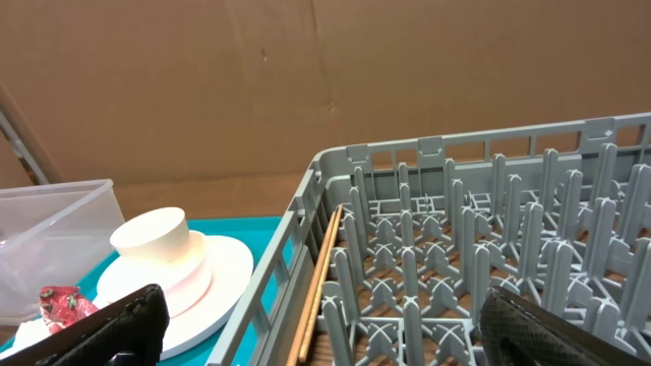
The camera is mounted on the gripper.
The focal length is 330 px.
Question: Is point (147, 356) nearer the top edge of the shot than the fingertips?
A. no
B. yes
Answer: A. no

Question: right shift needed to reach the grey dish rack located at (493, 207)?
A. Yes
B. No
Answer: A. Yes

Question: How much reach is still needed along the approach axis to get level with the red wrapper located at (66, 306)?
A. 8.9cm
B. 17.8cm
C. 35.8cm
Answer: B. 17.8cm

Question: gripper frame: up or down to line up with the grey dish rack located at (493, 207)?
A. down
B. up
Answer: A. down

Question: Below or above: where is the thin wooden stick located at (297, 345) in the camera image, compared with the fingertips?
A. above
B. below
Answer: B. below

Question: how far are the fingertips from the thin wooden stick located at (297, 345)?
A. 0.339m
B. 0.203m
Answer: B. 0.203m

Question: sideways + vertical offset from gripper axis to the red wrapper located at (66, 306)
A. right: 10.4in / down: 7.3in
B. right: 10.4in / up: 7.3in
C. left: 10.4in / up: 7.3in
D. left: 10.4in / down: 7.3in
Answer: D. left: 10.4in / down: 7.3in

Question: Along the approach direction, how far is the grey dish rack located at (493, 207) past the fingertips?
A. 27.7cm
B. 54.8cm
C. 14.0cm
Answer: A. 27.7cm

